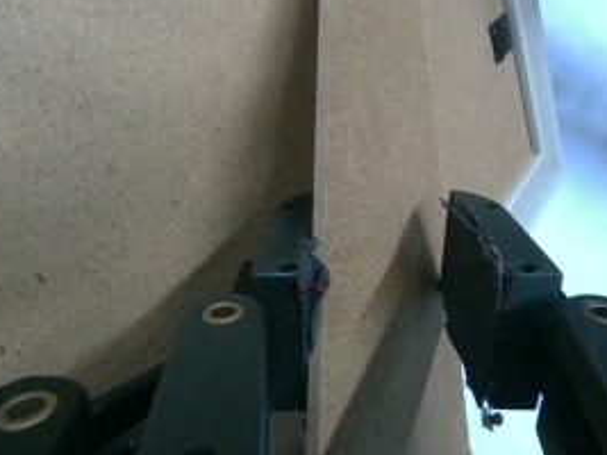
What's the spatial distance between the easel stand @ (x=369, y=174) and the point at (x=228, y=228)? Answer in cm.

roughly 4.4 cm

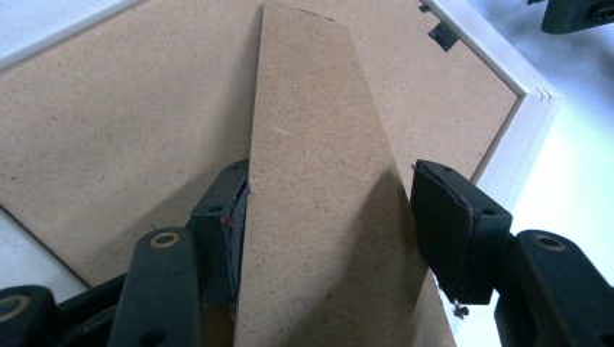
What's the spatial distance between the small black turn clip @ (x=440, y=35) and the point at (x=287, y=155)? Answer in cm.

roughly 15.0 cm

